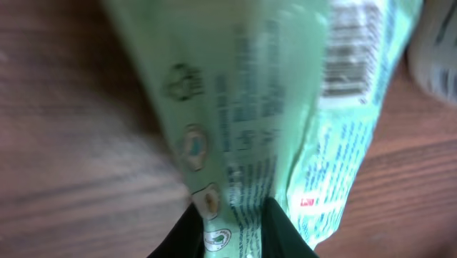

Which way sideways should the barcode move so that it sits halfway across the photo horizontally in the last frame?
Left
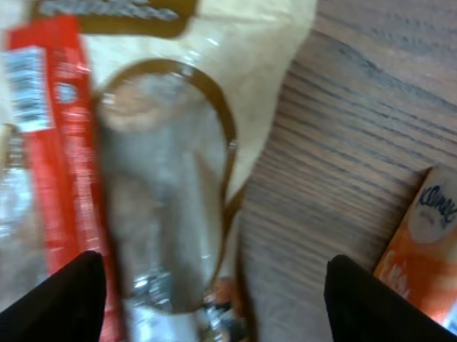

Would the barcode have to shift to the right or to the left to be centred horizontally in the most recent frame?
Right
